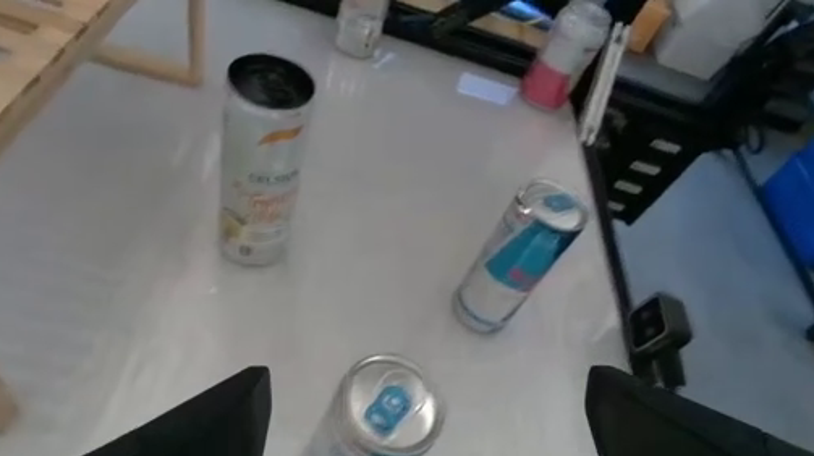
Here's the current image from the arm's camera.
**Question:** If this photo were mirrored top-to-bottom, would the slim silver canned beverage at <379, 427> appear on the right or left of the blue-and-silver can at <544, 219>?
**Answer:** left

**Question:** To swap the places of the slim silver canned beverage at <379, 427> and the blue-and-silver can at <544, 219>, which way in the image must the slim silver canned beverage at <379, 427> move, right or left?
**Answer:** right

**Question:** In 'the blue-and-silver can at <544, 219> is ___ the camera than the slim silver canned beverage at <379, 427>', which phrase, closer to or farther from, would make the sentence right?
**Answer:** farther from

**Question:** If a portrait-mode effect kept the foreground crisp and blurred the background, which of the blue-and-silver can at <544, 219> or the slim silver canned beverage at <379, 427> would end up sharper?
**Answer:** the slim silver canned beverage

